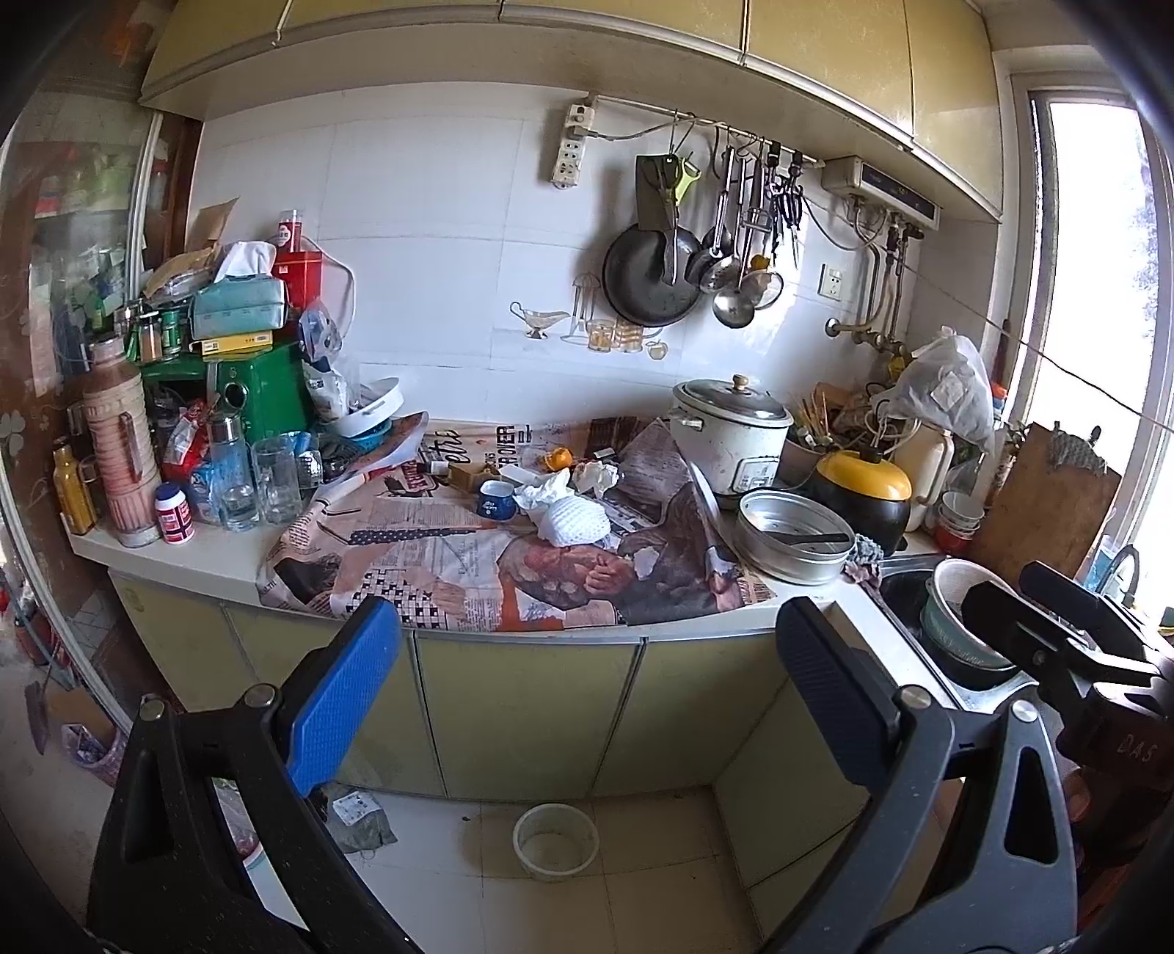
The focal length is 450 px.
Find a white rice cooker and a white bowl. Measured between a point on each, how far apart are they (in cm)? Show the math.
White rice cooker: at (726, 434), depth ≈ 78.5 cm
White bowl: at (556, 839), depth ≈ 78.1 cm
Offset in the image plane ≈ 96.4 cm
Depth offset = 78.5 - 78.1 = 0.4 cm
Straight-line distance = √(offset in the image plane² + depth offset²) = √(96.4² + 0.4²) = 96.4 cm
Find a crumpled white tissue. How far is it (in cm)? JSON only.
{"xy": [542, 487], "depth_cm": 77.3}
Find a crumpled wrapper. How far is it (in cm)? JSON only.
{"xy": [359, 814], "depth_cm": 73.0}
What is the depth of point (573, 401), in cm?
102.6
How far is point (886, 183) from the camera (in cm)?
73.4
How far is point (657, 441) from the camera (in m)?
0.89
